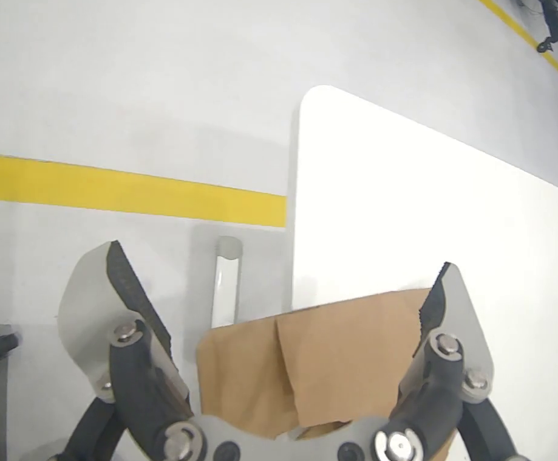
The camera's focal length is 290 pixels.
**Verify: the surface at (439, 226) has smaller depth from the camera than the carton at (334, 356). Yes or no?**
No.

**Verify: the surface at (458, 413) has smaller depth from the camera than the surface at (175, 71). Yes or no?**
Yes.

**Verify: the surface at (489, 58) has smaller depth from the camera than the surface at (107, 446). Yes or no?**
No.

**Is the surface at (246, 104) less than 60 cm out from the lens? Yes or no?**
No.

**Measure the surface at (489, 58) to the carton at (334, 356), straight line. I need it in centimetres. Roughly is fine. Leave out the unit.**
213

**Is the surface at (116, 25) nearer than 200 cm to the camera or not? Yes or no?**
Yes.

